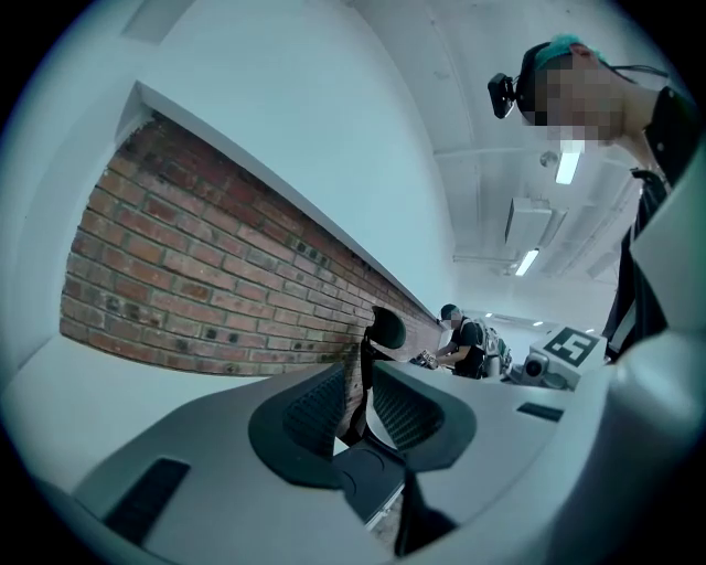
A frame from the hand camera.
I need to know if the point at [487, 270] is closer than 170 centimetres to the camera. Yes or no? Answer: no
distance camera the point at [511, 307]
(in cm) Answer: 330.9 centimetres
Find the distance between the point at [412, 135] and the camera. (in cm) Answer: 110.1 centimetres
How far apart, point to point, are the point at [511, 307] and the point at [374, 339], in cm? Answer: 460.4 centimetres
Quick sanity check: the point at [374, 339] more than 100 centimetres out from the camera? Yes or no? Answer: no
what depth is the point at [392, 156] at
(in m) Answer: 0.884 metres
